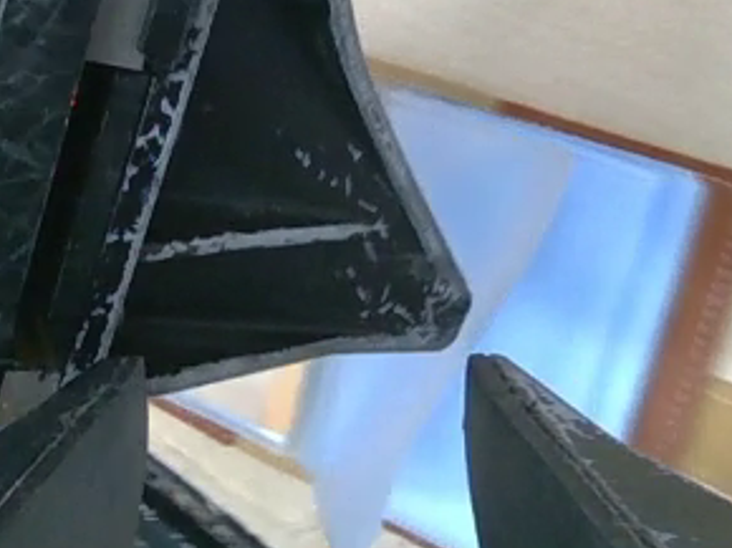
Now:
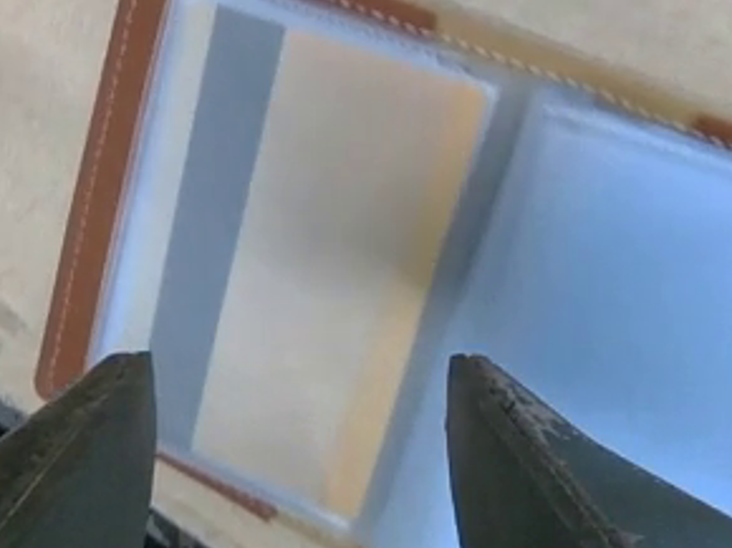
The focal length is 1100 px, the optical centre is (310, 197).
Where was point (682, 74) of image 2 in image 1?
[493, 76]
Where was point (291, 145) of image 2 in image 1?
hidden
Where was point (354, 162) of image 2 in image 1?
hidden
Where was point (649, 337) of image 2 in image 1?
[476, 259]
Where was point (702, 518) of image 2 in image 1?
on the gripper
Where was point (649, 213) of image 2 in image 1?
[468, 167]
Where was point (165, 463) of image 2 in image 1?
[158, 411]
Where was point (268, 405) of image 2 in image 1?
hidden
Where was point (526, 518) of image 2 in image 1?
on the gripper
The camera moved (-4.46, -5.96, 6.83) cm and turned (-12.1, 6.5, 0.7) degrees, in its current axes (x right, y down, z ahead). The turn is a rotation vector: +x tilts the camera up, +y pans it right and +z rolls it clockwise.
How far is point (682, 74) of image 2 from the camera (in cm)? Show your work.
Match in image 1: (493, 76)
Lens distortion: small
Corrected for the turn = (493, 76) rotated by (12.1, -6.5, -0.7) degrees = (369, -167)
Disparity in x = 369 - 682 = -313 px
Pixels from centre = 369 - 310 = 59 px
Depth = (focal length · move right - pixels from centre · move ahead) / disparity = (1100 · (-4.46) - 59 · 6.83) / (-313) = (-4906 - 402.97) / (-313) = -5308.97 / (-313) = 17.0 cm
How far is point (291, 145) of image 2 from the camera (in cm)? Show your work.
Match in image 1: hidden, so can't triangulate
Estimated depth ≈ 19.4 cm
